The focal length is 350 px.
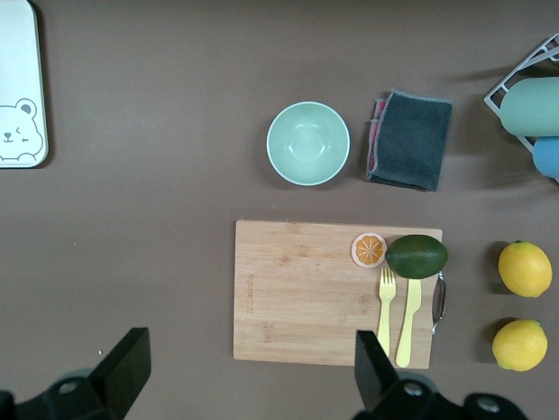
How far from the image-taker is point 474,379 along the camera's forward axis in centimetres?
59.2

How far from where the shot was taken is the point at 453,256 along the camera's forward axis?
57.0cm

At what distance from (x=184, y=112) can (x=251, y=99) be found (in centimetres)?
11.0

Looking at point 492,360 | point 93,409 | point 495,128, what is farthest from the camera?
point 492,360

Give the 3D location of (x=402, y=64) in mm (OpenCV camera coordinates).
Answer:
(192, -226, 541)

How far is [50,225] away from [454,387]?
74.6 cm

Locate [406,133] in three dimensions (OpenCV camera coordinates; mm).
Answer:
(195, -118, 535)

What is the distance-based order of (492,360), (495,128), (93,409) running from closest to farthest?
1. (93,409)
2. (495,128)
3. (492,360)

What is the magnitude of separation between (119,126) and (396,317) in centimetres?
55.0

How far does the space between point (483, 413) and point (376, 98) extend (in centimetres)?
52.0

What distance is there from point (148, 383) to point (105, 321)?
0.444 feet

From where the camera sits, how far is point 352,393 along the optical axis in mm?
602

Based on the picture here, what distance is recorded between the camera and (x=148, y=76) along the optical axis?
0.558 meters

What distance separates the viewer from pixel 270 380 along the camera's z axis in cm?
60.5

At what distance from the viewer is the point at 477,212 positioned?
0.561 m

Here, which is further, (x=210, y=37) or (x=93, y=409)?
(x=210, y=37)

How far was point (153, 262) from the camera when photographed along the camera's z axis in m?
0.591

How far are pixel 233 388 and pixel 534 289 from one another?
0.511m

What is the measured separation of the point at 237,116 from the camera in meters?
0.560

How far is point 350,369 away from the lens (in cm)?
59.7

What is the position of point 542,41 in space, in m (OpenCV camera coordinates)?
(0.401, -0.257, 0.530)

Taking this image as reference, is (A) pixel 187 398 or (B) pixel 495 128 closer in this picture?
(B) pixel 495 128
